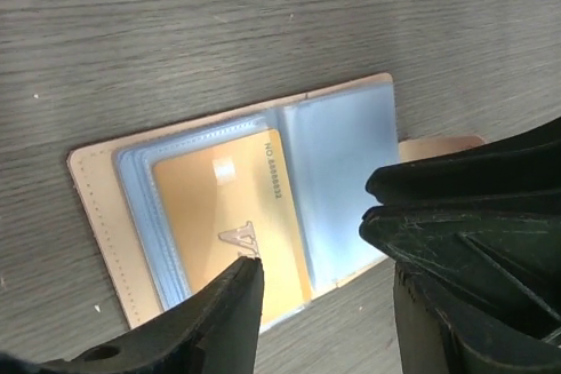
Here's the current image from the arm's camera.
Is the gripper going to be short of the yellowish card near (225, 192) even after moving 3.2 centimetres in the direction it points?
[A] No
[B] Yes
Answer:
B
Measure the gap from the fingertips to the limp tan folding card holder near (93, 172).
[A] 3 centimetres
[B] 4 centimetres
[C] 9 centimetres
[D] 6 centimetres
Answer:
C
gripper to the yellowish card near (225, 192): go left or go right?
[A] right
[B] left
Answer:
B
